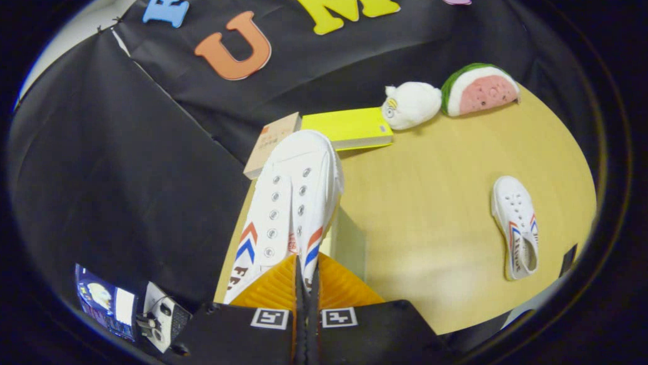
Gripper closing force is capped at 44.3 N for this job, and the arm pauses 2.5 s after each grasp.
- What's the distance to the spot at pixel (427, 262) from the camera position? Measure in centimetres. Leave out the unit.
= 31.8
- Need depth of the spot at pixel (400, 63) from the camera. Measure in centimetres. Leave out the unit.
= 61.4
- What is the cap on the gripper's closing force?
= 44.3 N
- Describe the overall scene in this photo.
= A gripper with orange fingers holds a white canvas shoe over a light wooden table, seen through a round wide-angle lens. A matching shoe, a yellow box, a white plush toy and a plush watermelon slice are also on the table. Black cloth covers the area behind it, with colourful letters along the top.
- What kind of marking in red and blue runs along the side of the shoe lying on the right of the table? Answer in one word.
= Stripes
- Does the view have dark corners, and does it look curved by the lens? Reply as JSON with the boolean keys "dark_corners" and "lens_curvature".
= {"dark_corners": true, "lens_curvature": true}
